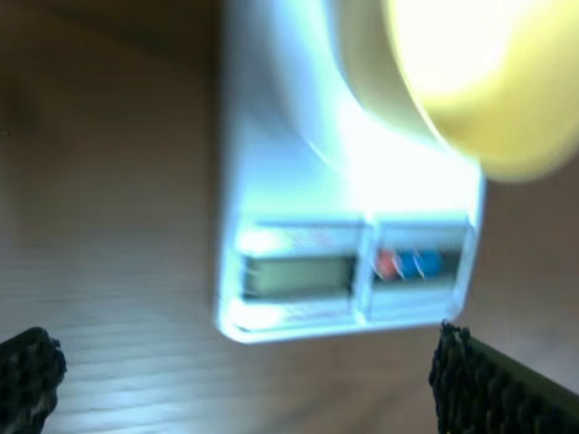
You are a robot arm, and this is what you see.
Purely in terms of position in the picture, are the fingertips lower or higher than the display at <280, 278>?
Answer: In the picture, the fingertips appear lower than the display at <280, 278>.
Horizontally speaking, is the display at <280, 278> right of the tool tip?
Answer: Yep
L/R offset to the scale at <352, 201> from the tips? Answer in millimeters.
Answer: Around 51 millimeters to the right.
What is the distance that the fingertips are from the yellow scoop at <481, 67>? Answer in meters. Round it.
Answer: 0.17 meters, roughly.
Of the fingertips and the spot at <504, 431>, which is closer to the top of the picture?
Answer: The fingertips are nearer the top of the picture than the spot at <504, 431>.
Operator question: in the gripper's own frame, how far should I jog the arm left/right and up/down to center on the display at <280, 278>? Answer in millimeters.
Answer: Go 16 millimeters to the right and 41 millimeters down.
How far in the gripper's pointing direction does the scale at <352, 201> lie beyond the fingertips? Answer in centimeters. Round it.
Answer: About 11 centimeters, forward only.
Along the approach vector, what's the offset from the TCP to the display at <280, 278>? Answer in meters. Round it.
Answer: 0.09 meters forward.
